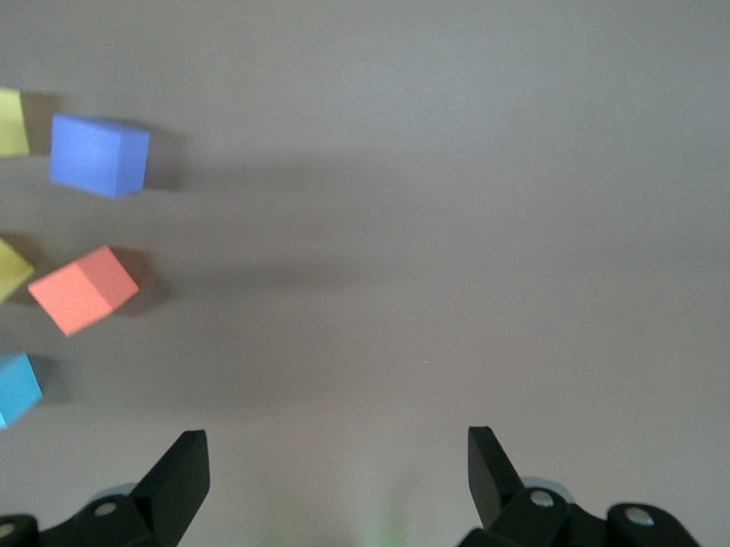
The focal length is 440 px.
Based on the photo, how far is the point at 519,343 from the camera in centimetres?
55.1

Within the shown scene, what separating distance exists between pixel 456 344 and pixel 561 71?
1.068ft

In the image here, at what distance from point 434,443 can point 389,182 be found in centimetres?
35.3

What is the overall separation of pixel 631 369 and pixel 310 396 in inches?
16.42

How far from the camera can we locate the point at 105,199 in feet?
1.554

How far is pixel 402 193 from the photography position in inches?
19.13

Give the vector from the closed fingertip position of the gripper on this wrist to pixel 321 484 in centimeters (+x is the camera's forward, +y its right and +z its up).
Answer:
(44.2, -5.4, -22.9)

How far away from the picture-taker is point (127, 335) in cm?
52.4

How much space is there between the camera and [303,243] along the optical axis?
499 millimetres

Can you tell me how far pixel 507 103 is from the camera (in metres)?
0.461

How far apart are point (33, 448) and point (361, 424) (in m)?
0.426

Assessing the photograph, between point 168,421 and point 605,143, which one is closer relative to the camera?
point 605,143

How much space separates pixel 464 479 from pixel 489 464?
0.553 m

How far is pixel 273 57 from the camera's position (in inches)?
17.26

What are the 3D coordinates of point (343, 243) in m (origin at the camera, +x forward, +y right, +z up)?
(0.501, -0.027, 0.037)

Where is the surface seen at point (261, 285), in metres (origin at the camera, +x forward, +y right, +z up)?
(0.512, -0.123, -0.011)

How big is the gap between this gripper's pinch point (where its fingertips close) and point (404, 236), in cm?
35.7

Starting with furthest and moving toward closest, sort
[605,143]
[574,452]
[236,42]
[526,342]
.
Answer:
[574,452] > [526,342] > [605,143] > [236,42]

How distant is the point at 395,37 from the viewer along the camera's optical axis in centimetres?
43.7

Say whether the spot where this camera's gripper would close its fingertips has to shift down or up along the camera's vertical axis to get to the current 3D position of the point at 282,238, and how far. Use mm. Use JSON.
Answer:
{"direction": "up", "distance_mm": 101}

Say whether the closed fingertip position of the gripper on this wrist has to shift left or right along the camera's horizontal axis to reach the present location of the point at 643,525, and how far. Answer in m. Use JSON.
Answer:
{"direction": "right", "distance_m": 0.069}

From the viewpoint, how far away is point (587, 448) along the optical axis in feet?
1.994

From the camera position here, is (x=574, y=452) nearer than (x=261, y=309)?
No

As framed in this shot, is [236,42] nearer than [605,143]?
Yes

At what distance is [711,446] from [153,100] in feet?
2.738

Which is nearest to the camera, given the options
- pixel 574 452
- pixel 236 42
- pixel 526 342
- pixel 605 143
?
pixel 236 42

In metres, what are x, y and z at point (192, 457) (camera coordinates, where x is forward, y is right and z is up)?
(0.135, -0.054, -0.056)
